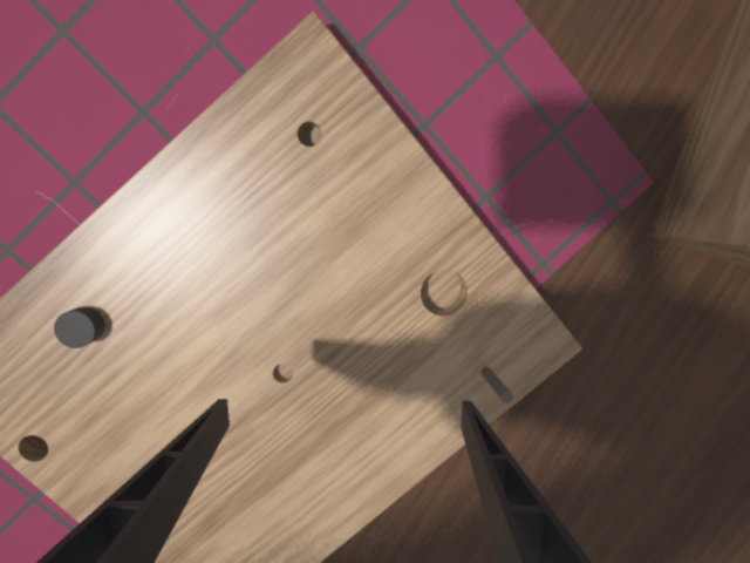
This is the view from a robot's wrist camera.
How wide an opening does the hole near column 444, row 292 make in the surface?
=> Roughly 1.8 cm
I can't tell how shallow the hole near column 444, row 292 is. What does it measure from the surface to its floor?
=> Roughly 1.0 cm
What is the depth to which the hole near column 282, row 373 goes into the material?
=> Roughly 0.4 cm
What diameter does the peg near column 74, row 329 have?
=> Roughly 1.3 cm
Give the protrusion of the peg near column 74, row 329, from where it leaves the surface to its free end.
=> Roughly 0.7 cm
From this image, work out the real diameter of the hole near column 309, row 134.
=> Roughly 0.8 cm
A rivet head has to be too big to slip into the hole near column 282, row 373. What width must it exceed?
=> Roughly 0.8 cm
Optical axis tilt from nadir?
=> Roughly 11°
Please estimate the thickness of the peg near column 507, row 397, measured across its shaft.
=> Roughly 0.4 cm
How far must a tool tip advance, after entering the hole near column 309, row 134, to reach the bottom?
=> Roughly 1.0 cm
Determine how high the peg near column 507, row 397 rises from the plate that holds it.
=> Roughly 2.3 cm
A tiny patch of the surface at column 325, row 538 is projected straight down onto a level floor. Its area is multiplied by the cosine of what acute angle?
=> Roughly 0°
